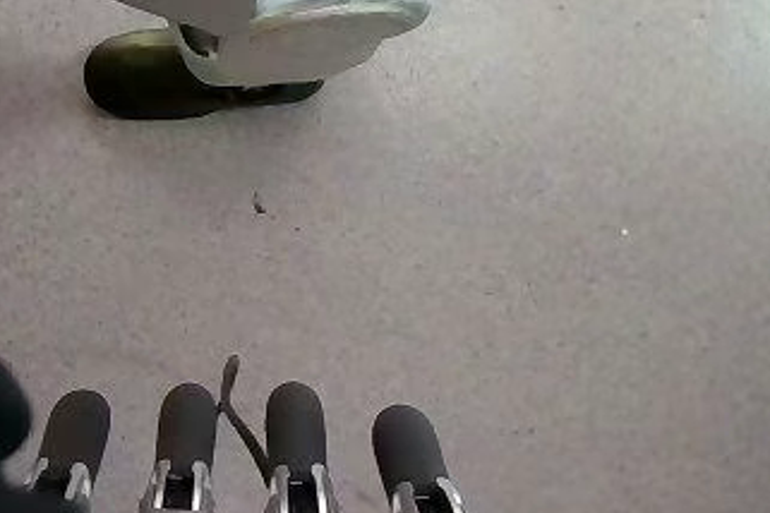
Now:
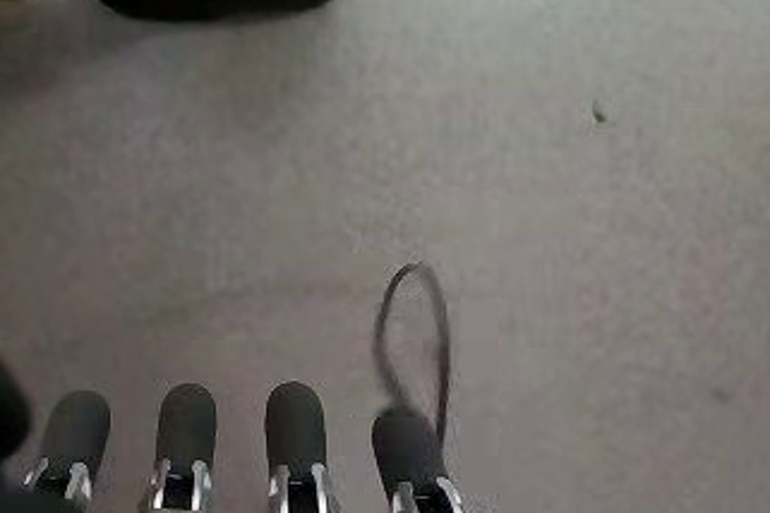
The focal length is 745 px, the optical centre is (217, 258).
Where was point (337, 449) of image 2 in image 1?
out of view
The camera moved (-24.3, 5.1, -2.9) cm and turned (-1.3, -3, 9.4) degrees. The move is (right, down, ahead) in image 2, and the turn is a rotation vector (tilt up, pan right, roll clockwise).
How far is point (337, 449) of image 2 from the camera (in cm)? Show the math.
Same point in image 1: out of view, so can't triangulate
Depth by eye ≈ 63.0 cm
